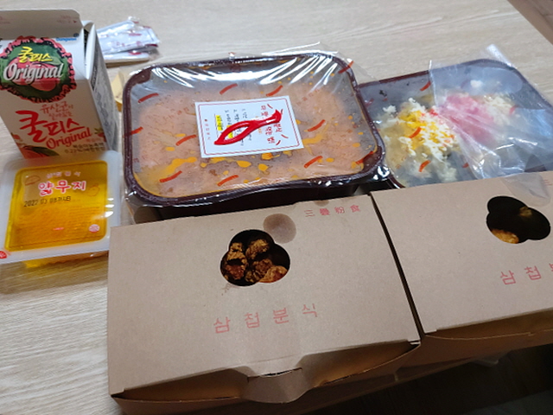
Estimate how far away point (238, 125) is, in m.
0.352
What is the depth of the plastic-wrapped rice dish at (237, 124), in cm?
37.7
